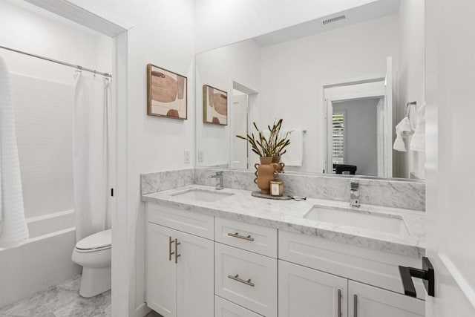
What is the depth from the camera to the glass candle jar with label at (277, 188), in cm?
152.1
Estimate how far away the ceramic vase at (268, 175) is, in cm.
159.1
